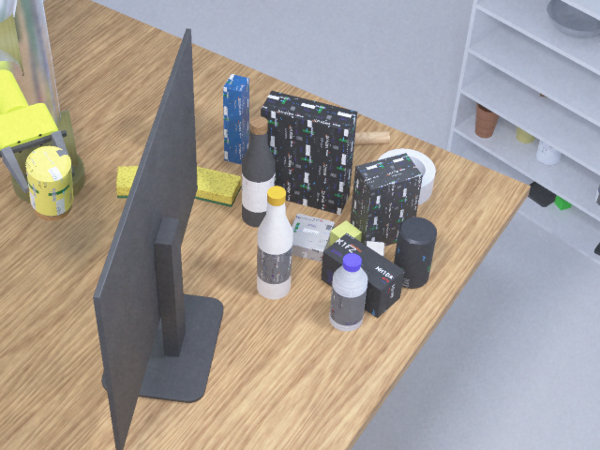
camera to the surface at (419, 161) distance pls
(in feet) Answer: 6.9
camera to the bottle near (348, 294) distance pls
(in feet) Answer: 5.9
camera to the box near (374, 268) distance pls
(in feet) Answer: 6.1
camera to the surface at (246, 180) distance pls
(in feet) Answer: 6.4
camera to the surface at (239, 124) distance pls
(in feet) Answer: 6.8
